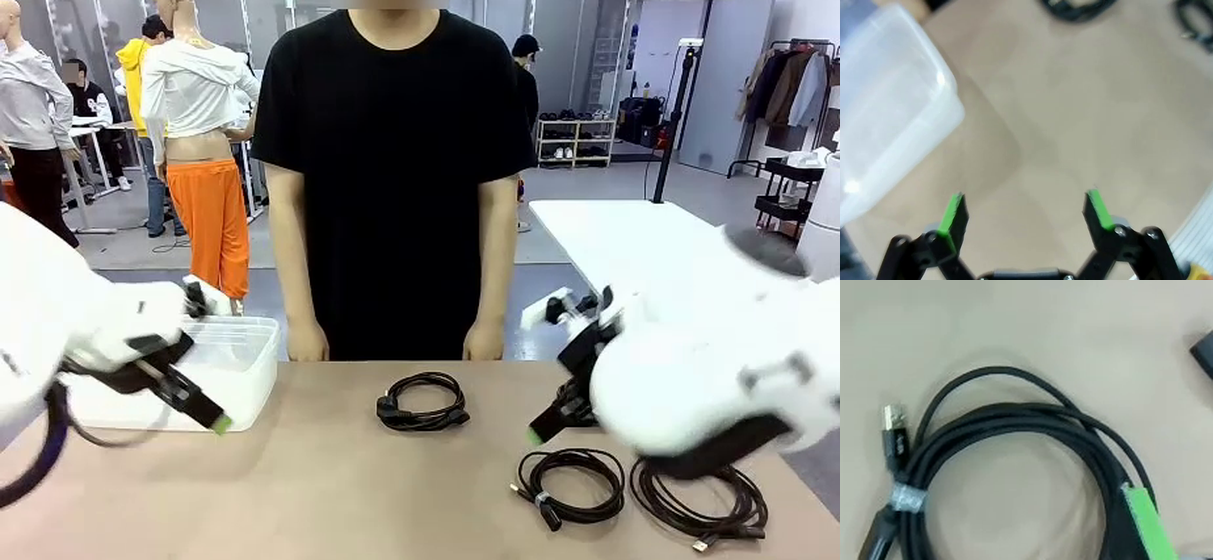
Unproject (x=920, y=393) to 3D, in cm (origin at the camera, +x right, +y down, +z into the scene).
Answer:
(-5.7, -1.4, 27.7)

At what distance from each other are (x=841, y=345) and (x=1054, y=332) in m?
0.12

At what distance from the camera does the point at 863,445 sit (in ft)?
0.89

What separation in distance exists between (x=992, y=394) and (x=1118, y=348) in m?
0.08

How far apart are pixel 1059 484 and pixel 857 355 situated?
0.432 feet

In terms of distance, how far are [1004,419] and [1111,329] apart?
0.09 m

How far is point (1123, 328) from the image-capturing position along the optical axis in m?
0.30

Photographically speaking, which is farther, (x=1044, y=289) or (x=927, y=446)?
(x=1044, y=289)

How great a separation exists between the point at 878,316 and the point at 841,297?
0.076 ft

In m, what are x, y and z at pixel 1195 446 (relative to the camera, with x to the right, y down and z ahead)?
(0.104, 0.018, 0.313)

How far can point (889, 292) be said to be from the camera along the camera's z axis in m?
0.28

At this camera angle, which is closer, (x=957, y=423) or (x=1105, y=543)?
(x=957, y=423)

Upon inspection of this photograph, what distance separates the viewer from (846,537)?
0.874 ft

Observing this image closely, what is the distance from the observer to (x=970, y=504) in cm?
28.2

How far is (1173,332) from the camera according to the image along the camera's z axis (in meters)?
0.31

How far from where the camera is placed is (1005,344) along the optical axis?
288mm

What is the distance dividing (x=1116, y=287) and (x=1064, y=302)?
0.04 m

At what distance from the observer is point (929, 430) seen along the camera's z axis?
0.28 metres

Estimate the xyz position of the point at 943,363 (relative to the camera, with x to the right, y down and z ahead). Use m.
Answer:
(-0.045, -0.031, 0.280)

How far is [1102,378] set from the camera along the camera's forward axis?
0.986 feet

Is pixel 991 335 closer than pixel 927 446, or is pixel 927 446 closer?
pixel 927 446
